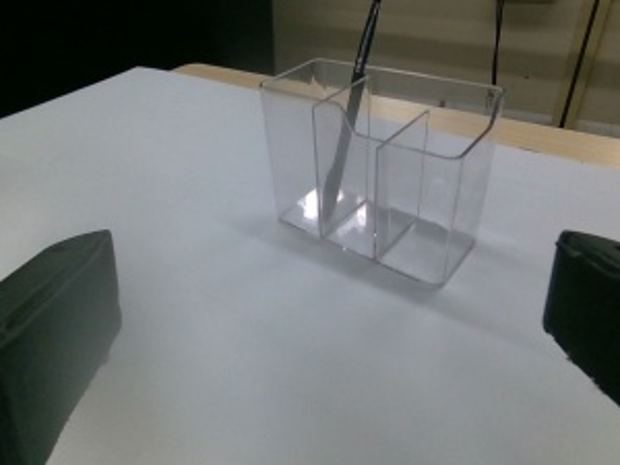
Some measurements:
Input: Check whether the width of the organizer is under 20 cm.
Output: yes
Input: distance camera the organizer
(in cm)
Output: 24.6 cm
